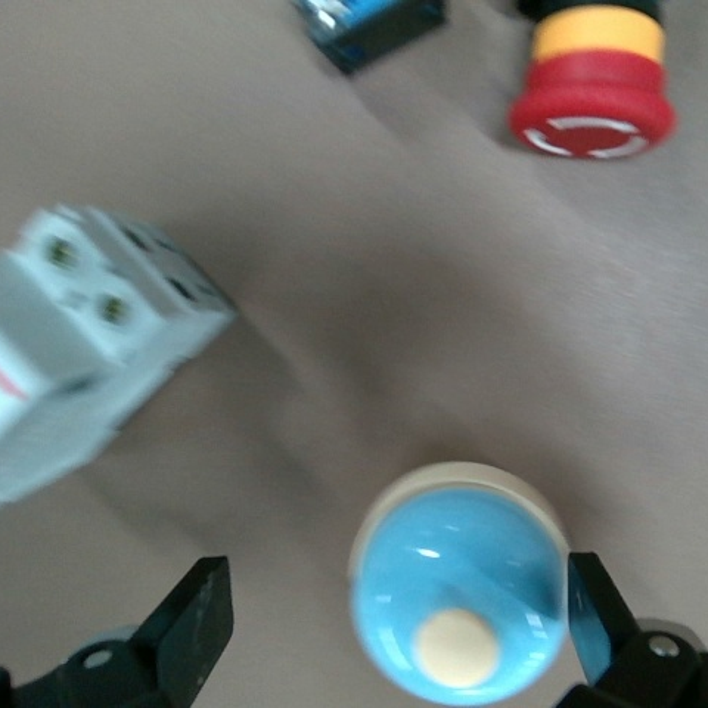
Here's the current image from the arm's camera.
If the frame were rotated by one half-turn, where would the red pushbutton near (596, 103) sit relative to the white breaker near (84, 316), left or right? -> left
Which way should I push the white breaker near (84, 316) to get it farther from the red pushbutton near (596, 103): right or left, from the camera's view? -> left
Measuring in pixels up from the bottom edge of the photo, is the red pushbutton near (596, 103) at a lesser height than the white breaker near (84, 316)? -> no
